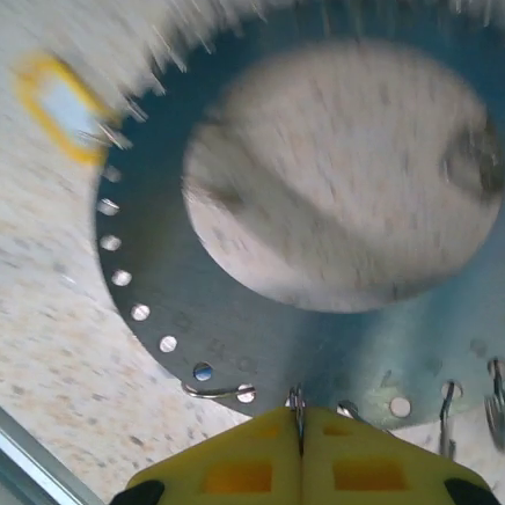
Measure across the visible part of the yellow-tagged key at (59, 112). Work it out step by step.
True size: about 2.4 cm
Edges: (43, 129), (87, 86)
Apparent size = sqrt((87 - 43)^2 + (129 - 86)^2) = 62 px
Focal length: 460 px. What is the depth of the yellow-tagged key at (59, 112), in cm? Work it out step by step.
Distance from the camera = focal length * true size / apparent size = 460 * 2.4 / 62 = 17.8 cm
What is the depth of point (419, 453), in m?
0.071
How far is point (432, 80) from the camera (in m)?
0.149
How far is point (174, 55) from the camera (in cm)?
16.0
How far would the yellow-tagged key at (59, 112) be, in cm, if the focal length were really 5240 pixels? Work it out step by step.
Distance from the camera = focal length * true size / apparent size = 5240 * 2.4 / 62 = 202.8 cm
